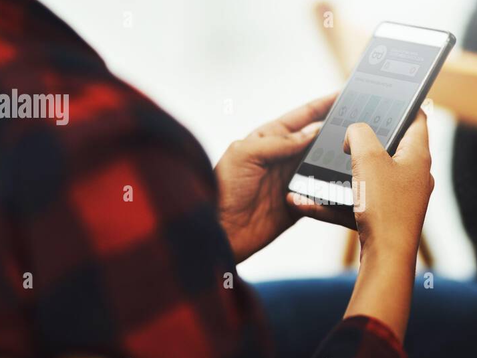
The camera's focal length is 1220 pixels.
Input: what length is the smartphone
(in centimeters) Tell me briefly.
Output: Approximately 13.5 cm.
